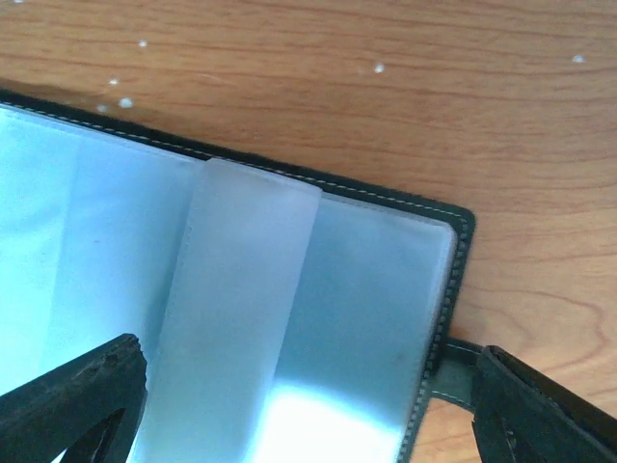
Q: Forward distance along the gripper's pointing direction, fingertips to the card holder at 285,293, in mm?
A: 18mm
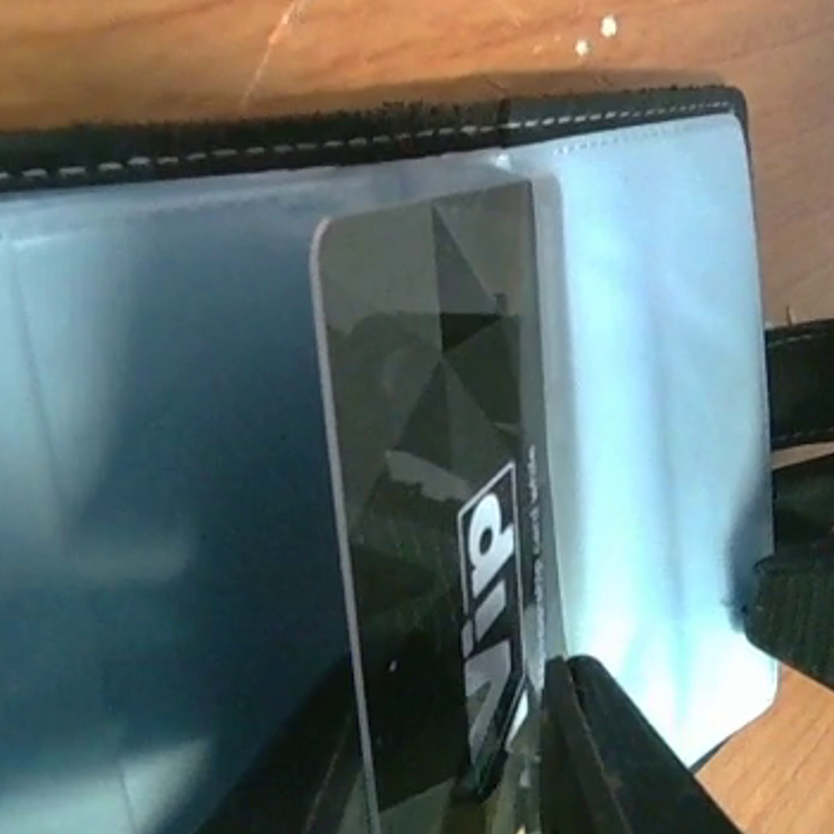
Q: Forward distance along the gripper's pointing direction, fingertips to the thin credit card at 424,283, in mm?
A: 10mm
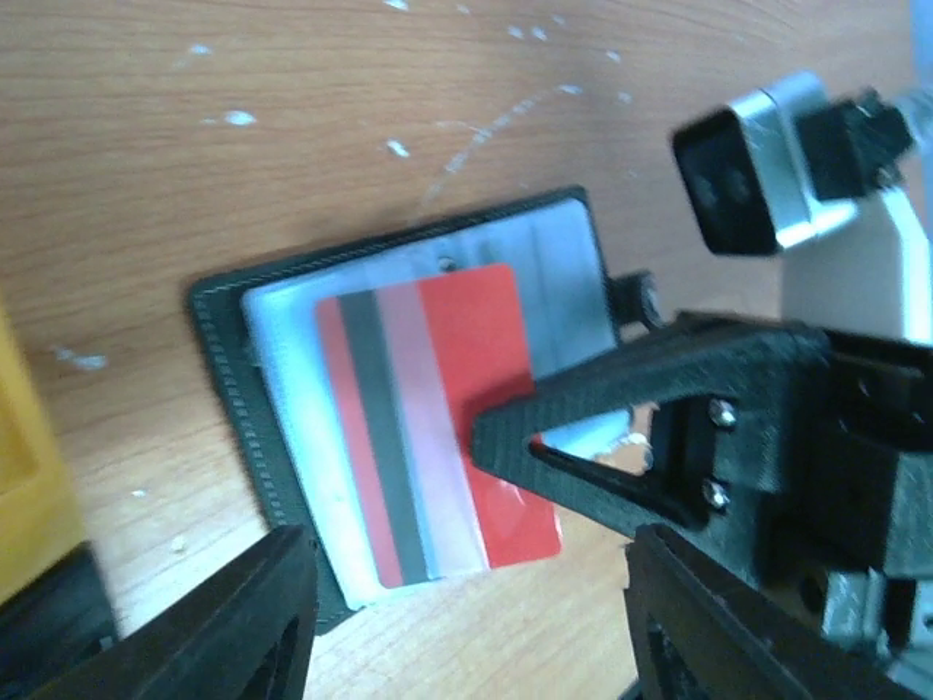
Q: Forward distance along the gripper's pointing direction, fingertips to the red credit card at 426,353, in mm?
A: 70mm
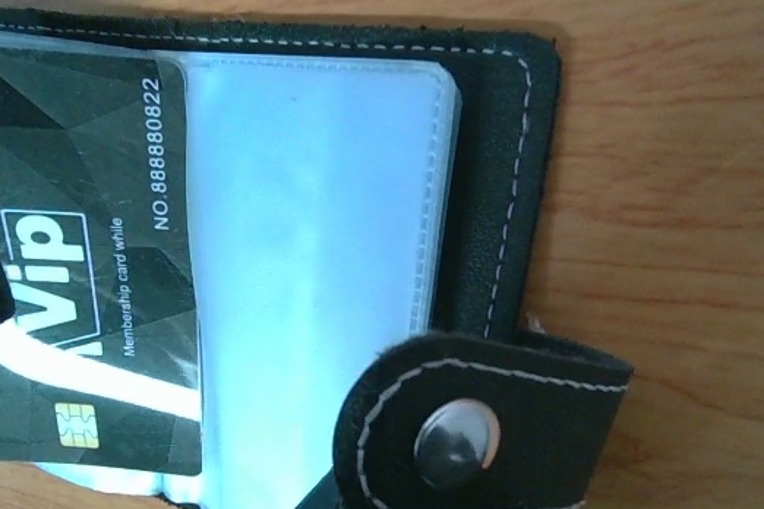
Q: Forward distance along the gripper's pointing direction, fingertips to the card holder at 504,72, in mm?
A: 12mm
